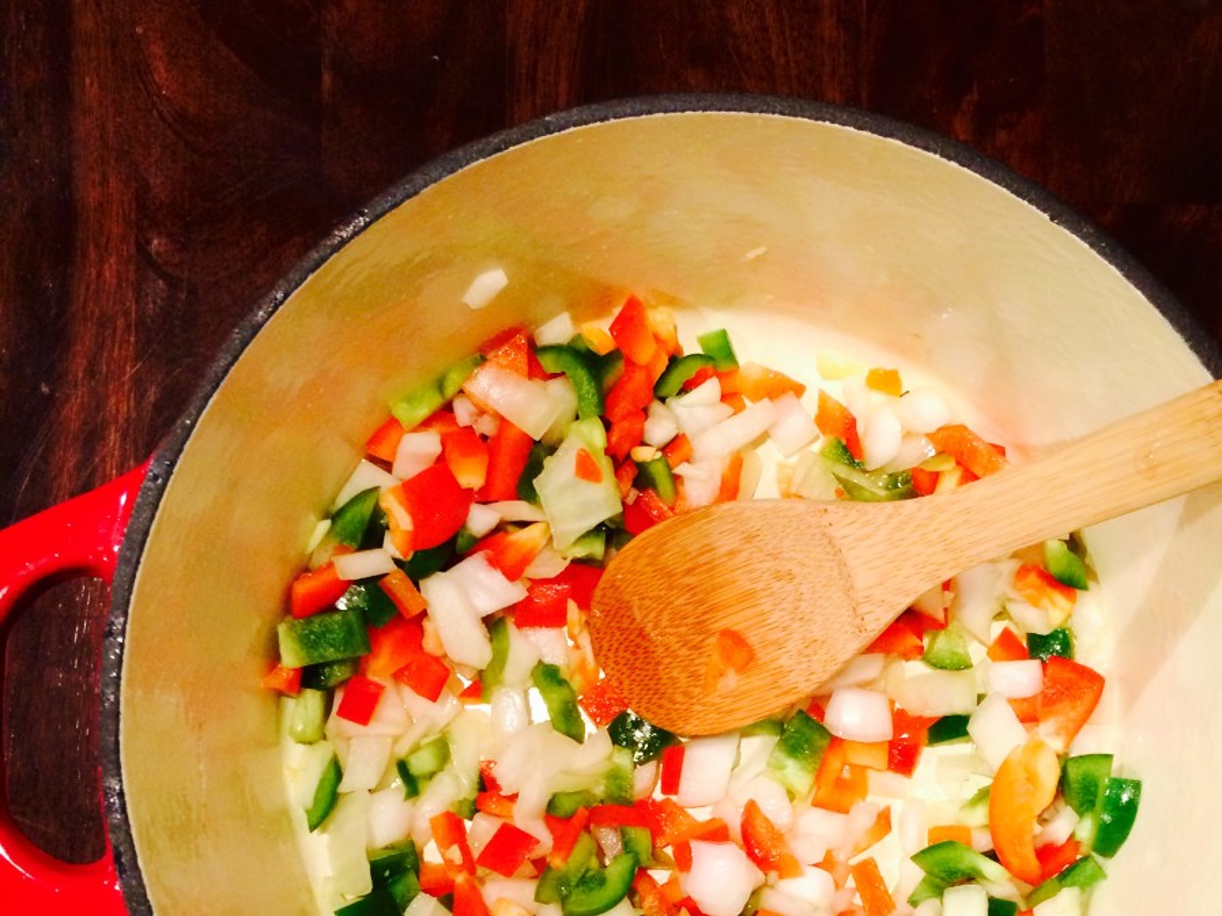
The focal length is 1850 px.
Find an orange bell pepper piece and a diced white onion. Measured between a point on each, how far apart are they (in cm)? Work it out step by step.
Orange bell pepper piece: pixel (1022, 806), depth ≈ 42.0 cm
Diced white onion: pixel (456, 621), depth ≈ 41.8 cm
Offset across the image ≈ 13.5 cm
Depth offset = 42.0 - 41.8 = 0.2 cm
Total distance = sqrt(offset across the image^2 + depth offset^2) = sqrt(13.5^2 + 0.2^2) = 13.5 cm
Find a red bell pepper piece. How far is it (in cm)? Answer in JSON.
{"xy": [1066, 700], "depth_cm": 42.7}
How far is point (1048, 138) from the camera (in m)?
0.437
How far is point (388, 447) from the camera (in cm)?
42.4
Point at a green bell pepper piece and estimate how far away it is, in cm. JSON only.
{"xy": [323, 637], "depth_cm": 41.2}
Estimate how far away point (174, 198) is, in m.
0.430
